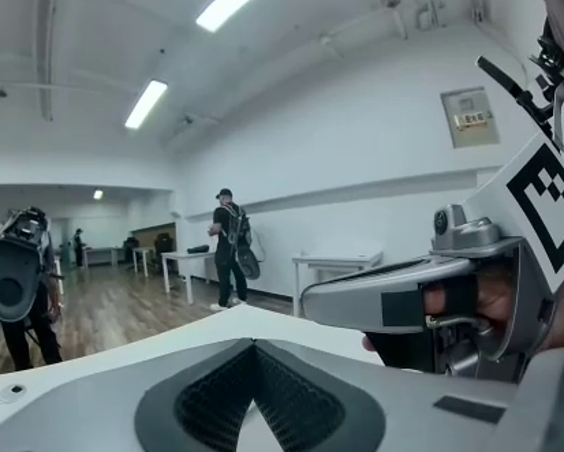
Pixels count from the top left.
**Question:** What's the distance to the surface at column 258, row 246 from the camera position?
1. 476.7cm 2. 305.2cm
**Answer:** 2

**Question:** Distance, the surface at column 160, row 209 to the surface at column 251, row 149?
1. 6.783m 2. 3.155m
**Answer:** 2

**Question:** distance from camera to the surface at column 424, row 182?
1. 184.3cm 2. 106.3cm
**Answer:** 1

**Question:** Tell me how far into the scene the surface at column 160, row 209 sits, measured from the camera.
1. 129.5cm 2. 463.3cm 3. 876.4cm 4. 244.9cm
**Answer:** 2

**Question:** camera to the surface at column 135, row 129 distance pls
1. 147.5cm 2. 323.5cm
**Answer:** 2

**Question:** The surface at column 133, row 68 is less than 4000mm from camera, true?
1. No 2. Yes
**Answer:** 2

